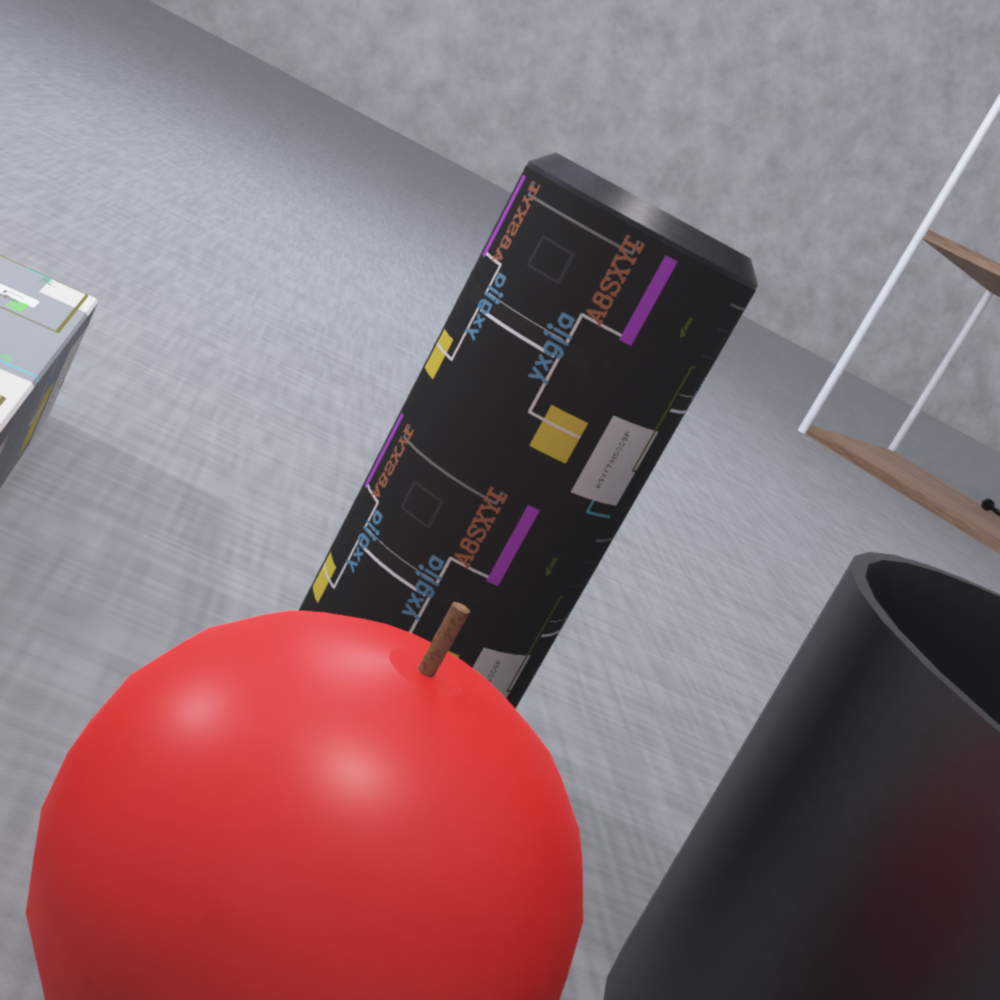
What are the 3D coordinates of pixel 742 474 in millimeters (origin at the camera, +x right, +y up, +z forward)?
(173, 18, 922)

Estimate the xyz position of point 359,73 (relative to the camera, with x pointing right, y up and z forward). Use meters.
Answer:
(-0.328, 0.995, 3.016)

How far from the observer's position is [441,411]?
0.841ft

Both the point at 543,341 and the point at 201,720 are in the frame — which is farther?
the point at 543,341

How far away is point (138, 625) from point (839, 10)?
10.299 feet

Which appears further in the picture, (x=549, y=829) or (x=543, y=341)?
(x=543, y=341)

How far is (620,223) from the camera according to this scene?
238 millimetres

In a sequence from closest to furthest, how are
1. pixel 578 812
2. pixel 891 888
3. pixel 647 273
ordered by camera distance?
pixel 891 888 → pixel 647 273 → pixel 578 812

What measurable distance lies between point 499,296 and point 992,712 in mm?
155

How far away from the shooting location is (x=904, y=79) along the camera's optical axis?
312.3 cm

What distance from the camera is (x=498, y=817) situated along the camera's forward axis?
0.156 m

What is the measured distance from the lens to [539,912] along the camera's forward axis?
0.157 m

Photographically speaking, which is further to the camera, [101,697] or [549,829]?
[101,697]

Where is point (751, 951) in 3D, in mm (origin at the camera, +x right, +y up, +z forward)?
(39, -71, 202)

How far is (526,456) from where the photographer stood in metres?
0.250

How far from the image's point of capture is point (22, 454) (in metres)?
0.341

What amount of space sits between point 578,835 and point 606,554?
369mm

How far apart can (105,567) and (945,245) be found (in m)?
1.180

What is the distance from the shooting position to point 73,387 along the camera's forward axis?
0.409m

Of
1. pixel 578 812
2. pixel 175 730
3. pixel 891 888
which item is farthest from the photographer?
pixel 578 812

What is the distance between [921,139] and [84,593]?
10.577ft

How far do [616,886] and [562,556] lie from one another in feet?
0.270

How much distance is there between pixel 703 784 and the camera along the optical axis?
0.369 metres
